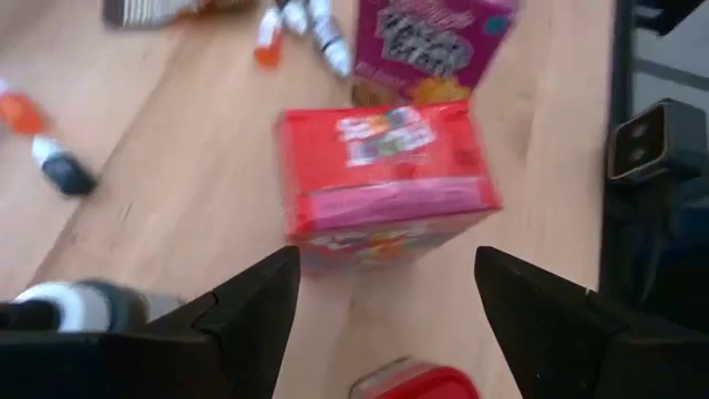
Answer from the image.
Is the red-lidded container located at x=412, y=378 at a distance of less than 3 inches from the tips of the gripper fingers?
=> Yes.
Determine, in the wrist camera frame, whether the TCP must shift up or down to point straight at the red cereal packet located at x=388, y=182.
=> up
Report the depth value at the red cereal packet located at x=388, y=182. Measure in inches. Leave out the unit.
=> 4.4
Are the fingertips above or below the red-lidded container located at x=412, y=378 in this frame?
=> Above.
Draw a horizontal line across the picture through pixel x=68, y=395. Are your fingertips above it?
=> Yes.
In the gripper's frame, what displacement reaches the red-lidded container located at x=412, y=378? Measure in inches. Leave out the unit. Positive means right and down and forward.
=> 0.4, 2.2, 0.4
